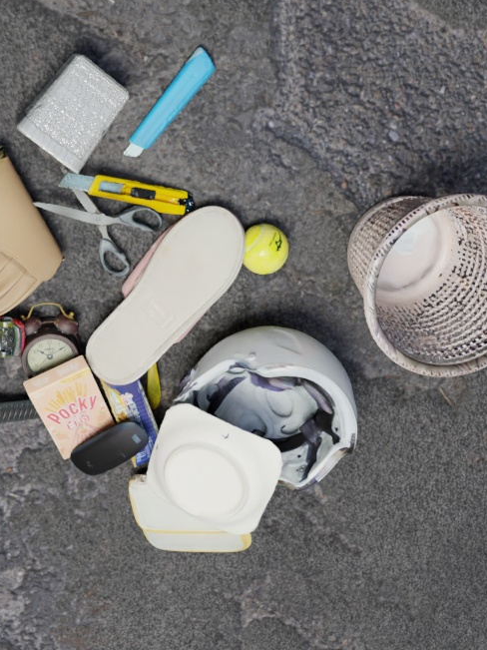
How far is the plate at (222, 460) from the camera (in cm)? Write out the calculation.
Edges: (154, 445), (271, 498)
Real span parallel to the image plane ≈ 16.2 cm
Span in the image = √((271 - 154)² + (498 - 445)²) = 128 px
Focal length ≈ 920 px
Distance from the camera = focal length × real span / span in the image = 920 × 16.2 / 128 = 116.4 cm
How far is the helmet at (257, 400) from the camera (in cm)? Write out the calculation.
Edges: (212, 347), (352, 450)
Real span parallel to the image plane ≈ 22.9 cm
Span in the image = √((352 - 212)² + (450 - 347)²) = 174 px
Distance from the camera = focal length × real span / span in the image = 920 × 22.9 / 174 = 121.1 cm
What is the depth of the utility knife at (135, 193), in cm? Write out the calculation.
Edges: (61, 179), (194, 205)
Real span parallel to the image plane ≈ 16.9 cm
Span in the image = √((194 - 61)² + (205 - 179)²) = 136 px
Distance from the camera = focal length × real span / span in the image = 920 × 16.9 / 136 = 114.3 cm
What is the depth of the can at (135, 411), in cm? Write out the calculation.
Edges: (121, 384), (145, 465)
Real span parallel to the image plane ≈ 11.4 cm
Span in the image = √((145 - 121)² + (465 - 384)²) = 84 px
Distance from the camera = focal length × real span / span in the image = 920 × 11.4 / 84 = 124.9 cm
